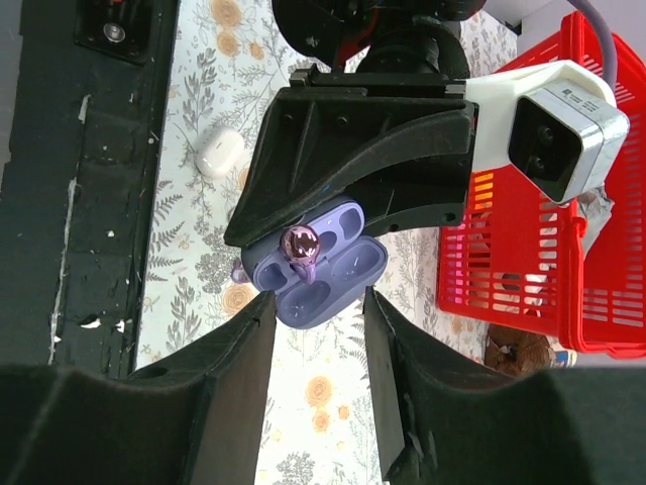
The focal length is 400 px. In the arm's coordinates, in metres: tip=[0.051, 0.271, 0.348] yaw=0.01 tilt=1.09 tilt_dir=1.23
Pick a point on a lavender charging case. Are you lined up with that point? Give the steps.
Lavender charging case: pixel (350, 262)
Spot straight below the gripper: (151, 292)
Error right in the picture ~ 0.039 m
Error up in the picture ~ 0.018 m
Picture right, in the arm's axes = (cos(yaw), sin(yaw)) = (cos(0.01), sin(0.01)) = (1.000, 0.010)
Picture up, in the arm's axes = (-sin(yaw), cos(yaw)) = (-0.010, 1.000)
Move = error right * picture right + error up * picture up = 0.039 * (1.000, 0.010) + 0.018 * (-0.010, 1.000) = (0.039, 0.018) m
Goal = tip + move = (0.051, 0.271) + (0.039, 0.018) = (0.090, 0.289) m
Length of the move = sqrt(0.039**2 + 0.018**2) = 0.043 m
Lined up (within 0.02 m)? 0.043 >= 0.02, so no
